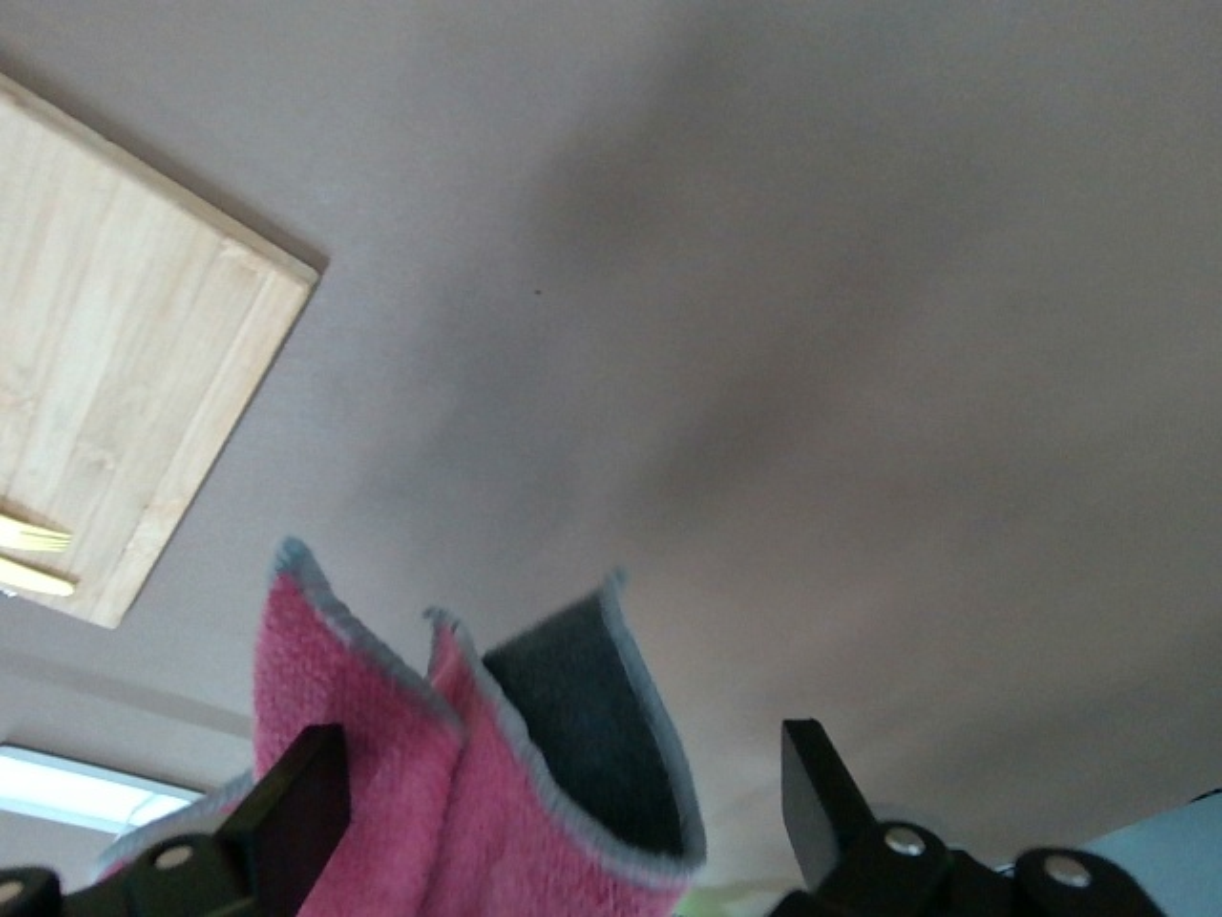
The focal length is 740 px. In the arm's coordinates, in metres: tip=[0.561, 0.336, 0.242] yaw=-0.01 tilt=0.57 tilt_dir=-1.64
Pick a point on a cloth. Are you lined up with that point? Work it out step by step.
Cloth: pixel (487, 784)
Where the gripper would land: (566, 730)
Gap right in the image ≈ -0.016 m
Gap up in the image ≈ -0.002 m
Image right, in the arm's axes = (cos(yaw), sin(yaw)) = (cos(-0.01), sin(-0.01)) = (1.000, -0.010)
Image up, in the arm's axes = (-sin(yaw), cos(yaw)) = (0.010, 1.000)
Move = gap right · image right + gap up · image up = -0.016 · (1.000, -0.010) + (-0.002) · (0.010, 1.000) = (-0.016, -0.002) m
Target = tip + move = (0.561, 0.336) + (-0.016, -0.002) = (0.545, 0.334) m
Length of the move = √((-0.016)² + (-0.002)²) = 0.016 m
Lined up (within 0.02 m)? 0.016 < 0.02, so yes
